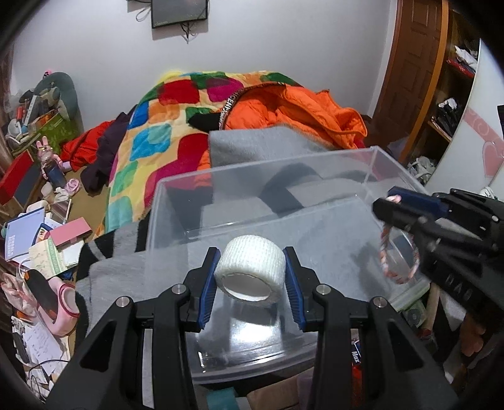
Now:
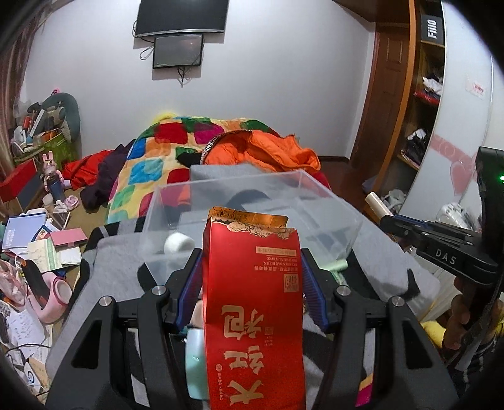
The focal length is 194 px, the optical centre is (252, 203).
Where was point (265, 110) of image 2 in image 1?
[283, 63]
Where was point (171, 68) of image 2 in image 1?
[173, 25]
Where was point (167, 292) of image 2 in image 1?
on the gripper
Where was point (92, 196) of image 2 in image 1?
[93, 178]
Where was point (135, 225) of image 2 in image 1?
[136, 236]
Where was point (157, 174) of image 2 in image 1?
[164, 144]
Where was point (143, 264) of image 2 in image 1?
hidden
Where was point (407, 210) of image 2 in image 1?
[436, 184]
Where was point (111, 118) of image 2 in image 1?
[111, 87]
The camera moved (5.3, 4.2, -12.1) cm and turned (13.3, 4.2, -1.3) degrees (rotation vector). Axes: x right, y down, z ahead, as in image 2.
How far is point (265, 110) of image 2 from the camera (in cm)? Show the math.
Same point in image 1: (283, 63)
Lens distortion: too large to triangulate
Depth ≈ 174.1 cm
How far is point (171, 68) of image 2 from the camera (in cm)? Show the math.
Same point in image 1: (173, 25)
Lens distortion: too large to triangulate
Depth ≈ 121.7 cm
